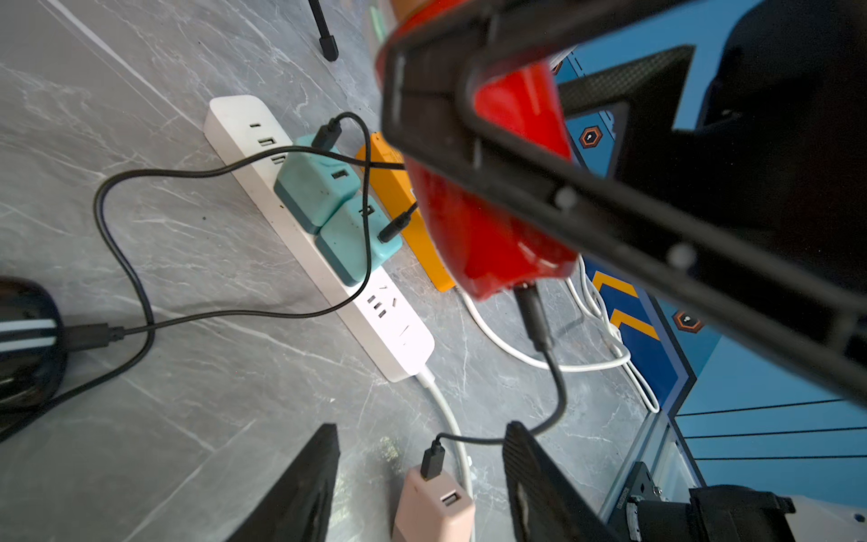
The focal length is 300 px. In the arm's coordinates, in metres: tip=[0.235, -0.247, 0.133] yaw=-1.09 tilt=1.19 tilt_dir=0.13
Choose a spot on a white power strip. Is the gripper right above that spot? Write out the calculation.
White power strip: at (242, 128)
Going straight down, the gripper lands at: (285, 459)
Error right in the image ≈ -0.084 m
Error up in the image ≈ 0.175 m
Image right, in the arm's axes = (cos(yaw), sin(yaw)) = (cos(-1.09), sin(-1.09)) = (0.462, -0.887)
Image up, in the arm's axes = (-sin(yaw), cos(yaw)) = (0.887, 0.462)
Move = error right * image right + error up * image up = -0.084 * (0.462, -0.887) + 0.175 * (0.887, 0.462) = (0.116, 0.155) m
Goal = tip + move = (0.235, -0.247) + (0.116, 0.155) = (0.351, -0.092) m
Length of the move = sqrt(0.116^2 + 0.155^2) = 0.194 m
Lined up (within 0.02 m)? 0.194 >= 0.02, so no
